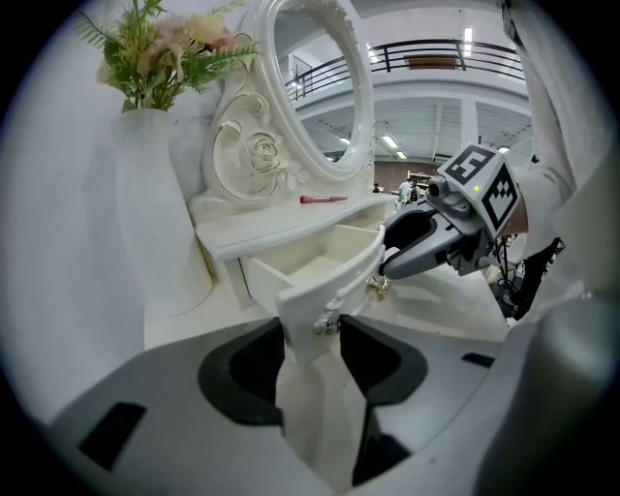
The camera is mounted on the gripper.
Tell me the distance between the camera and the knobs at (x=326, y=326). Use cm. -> 9.1 centimeters
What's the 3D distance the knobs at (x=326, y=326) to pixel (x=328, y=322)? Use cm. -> 0.4 centimeters
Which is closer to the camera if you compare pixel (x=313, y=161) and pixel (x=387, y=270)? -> Pixel (x=387, y=270)
